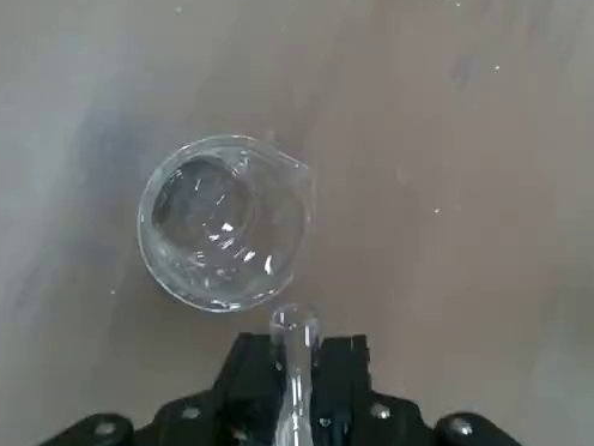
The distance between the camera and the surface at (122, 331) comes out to 29 centimetres.
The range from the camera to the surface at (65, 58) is 26 centimetres.
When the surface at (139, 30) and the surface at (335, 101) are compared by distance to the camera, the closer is the surface at (139, 30).
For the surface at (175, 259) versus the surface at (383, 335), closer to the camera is the surface at (175, 259).
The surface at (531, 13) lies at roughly 36 centimetres from the camera.
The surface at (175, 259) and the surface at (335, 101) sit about 15 centimetres from each other.
